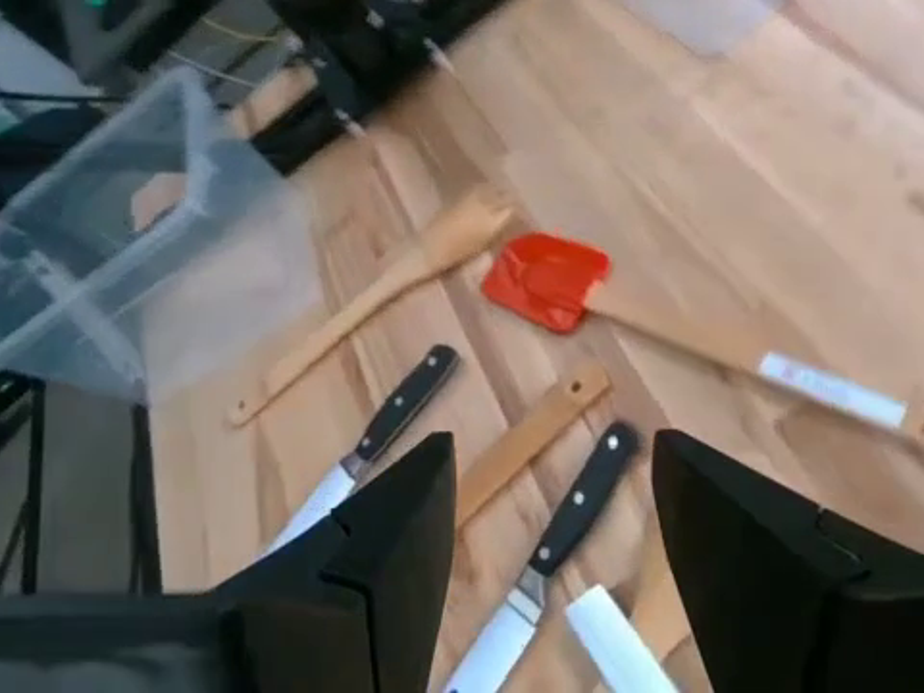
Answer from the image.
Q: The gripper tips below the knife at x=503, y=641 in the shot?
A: No.
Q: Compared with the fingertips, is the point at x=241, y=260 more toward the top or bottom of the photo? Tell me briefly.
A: The point at x=241, y=260 is closer to the top edge than the fingertips.
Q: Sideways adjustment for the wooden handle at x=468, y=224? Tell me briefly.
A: About 3.9 cm left.
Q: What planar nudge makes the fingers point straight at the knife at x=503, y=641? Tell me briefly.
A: 1.1 cm left and 22.1 cm down, roughly.
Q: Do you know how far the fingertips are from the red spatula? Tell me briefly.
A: It's 33.4 cm.
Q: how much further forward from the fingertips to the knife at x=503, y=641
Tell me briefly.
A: 17.1 cm along the approach axis.
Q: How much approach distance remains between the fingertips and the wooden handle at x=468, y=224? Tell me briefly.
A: About 39.6 cm along the axis.
